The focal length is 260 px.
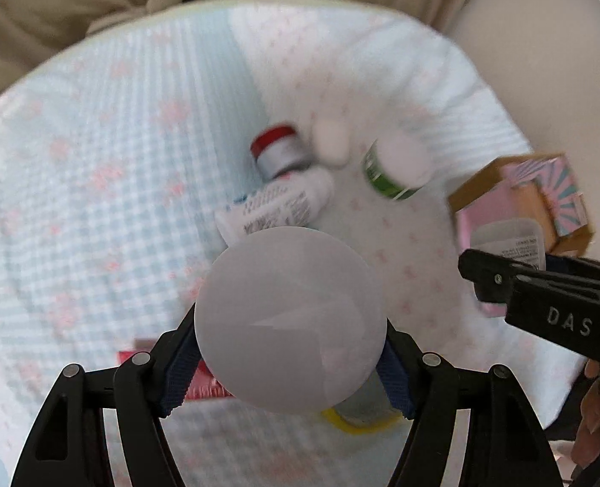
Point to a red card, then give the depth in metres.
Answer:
(201, 383), 0.160 metres

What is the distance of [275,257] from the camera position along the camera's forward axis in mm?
86

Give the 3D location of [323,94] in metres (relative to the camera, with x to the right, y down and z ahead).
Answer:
(0.034, -0.197, 0.307)

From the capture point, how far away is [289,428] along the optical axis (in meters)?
0.19

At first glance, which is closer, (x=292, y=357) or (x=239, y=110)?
(x=292, y=357)

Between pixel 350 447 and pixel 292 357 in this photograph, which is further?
pixel 350 447

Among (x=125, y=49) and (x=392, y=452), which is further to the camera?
(x=125, y=49)

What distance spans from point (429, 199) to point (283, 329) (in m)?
0.28

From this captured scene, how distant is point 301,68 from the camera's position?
0.32 m

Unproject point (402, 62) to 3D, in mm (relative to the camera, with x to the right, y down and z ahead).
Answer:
(196, -336, 378)

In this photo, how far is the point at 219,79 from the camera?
28.4cm

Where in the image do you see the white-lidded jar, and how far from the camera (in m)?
(289, 320), 0.080 m

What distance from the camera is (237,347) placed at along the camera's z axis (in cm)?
7.8

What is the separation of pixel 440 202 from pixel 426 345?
0.18 m

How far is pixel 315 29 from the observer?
14.07 inches

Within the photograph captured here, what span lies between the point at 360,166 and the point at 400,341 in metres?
0.24

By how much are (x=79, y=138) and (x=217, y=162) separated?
0.20m

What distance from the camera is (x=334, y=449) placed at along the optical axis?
0.628 ft

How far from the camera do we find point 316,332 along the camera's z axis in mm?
80
